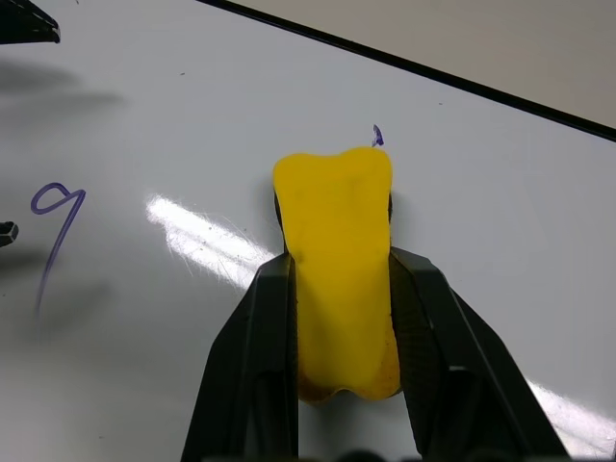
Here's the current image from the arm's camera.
**Please compare the spot at pixel [227, 23] and the spot at pixel [242, 355] and say which is nearer to the camera.
[A] the spot at pixel [227, 23] [B] the spot at pixel [242, 355]**
B

**Please compare the spot at pixel [420, 104] and the spot at pixel [55, 303] and say which is nearer to the camera.
[A] the spot at pixel [55, 303] [B] the spot at pixel [420, 104]**
A

**How distant is the spot at pixel [55, 303] from the spot at pixel [413, 195]?
[A] 5.0 inches [B] 7.1 inches**
A

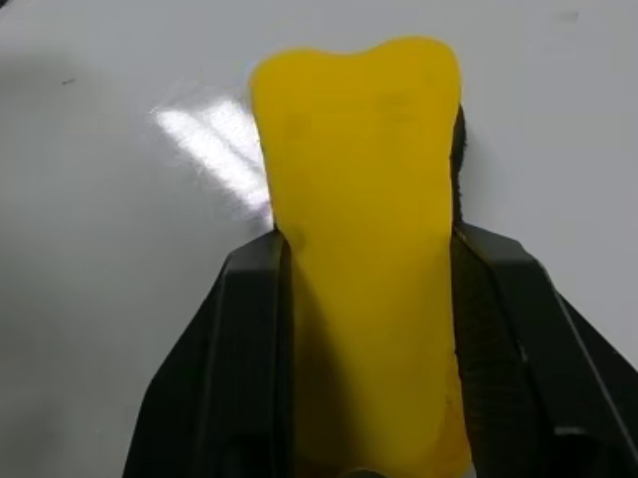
**Please compare the spot at pixel [547, 190] and the spot at pixel [368, 348] and say which is nearer to the camera.
[A] the spot at pixel [547, 190] [B] the spot at pixel [368, 348]**
B

**Please compare the spot at pixel [628, 442] and the spot at pixel [327, 460] and say which is nearer to the camera.
[A] the spot at pixel [628, 442] [B] the spot at pixel [327, 460]**
A

**How distant is the spot at pixel [314, 240] from the spot at pixel [327, 460]?
[A] 0.3 inches [B] 0.8 inches [C] 1.2 inches [D] 0.5 inches**
C

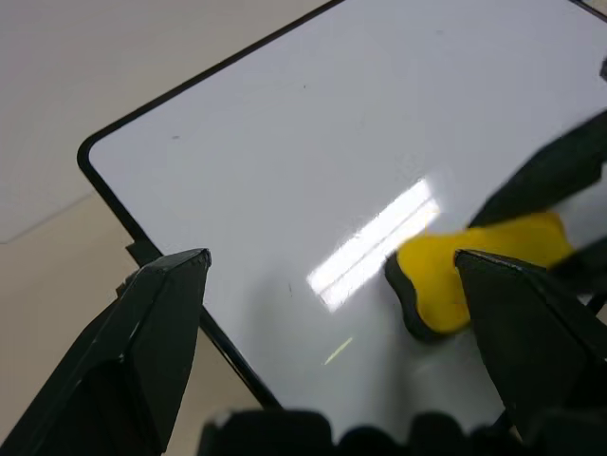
**Please compare the spot at pixel [564, 300] and the spot at pixel [272, 180] and say which is nearer to the camera.
[A] the spot at pixel [564, 300] [B] the spot at pixel [272, 180]**
A

**Please compare the spot at pixel [416, 361] and the spot at pixel [194, 178] and say which is nearer to the camera.
[A] the spot at pixel [194, 178] [B] the spot at pixel [416, 361]**
B

**How distant is the spot at pixel [255, 232] from the spot at pixel [272, 180]?
[A] 1.0 inches [B] 0.5 inches**
A

